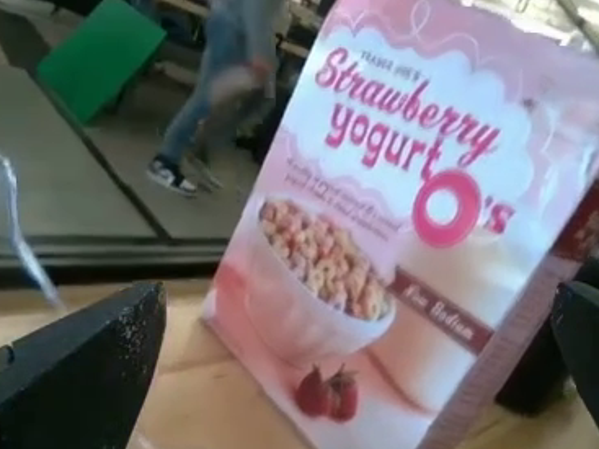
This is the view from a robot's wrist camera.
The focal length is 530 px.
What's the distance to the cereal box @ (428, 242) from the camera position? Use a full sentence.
The cereal box @ (428, 242) appears at a camera distance of 0.314 m.
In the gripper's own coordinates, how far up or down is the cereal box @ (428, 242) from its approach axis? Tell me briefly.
The gripper should go 0.068 m down.
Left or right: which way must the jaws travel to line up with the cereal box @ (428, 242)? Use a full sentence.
With respect to the fingers, the cereal box @ (428, 242) is located on the right.
